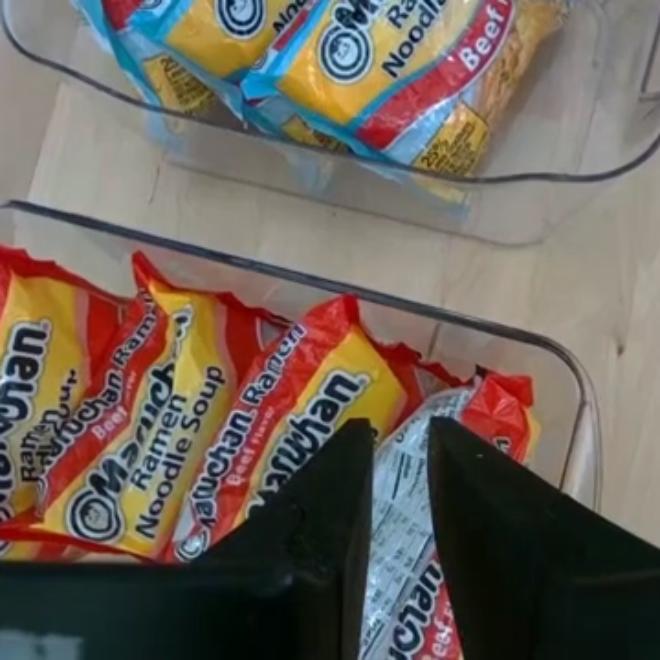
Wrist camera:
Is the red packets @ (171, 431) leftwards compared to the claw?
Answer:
Yes
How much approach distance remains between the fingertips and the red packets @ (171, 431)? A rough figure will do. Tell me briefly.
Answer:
100 mm from the fingertips.
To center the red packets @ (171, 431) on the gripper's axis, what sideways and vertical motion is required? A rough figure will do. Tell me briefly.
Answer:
The gripper should go 74 mm left and 54 mm down.
